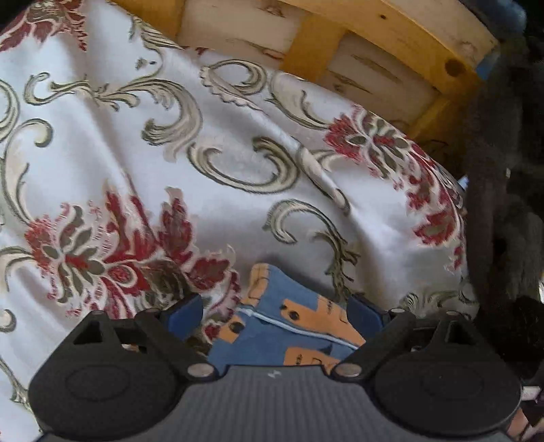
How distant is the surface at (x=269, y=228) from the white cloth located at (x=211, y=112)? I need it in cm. ~9.1cm
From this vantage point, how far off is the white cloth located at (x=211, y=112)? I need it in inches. ~6.2in
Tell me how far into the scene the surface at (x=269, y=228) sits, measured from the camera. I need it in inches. ~6.0in
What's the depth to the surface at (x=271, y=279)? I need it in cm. ~15.4cm
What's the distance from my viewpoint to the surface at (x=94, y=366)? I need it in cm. ~5.0cm
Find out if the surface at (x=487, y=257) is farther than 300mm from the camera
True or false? False
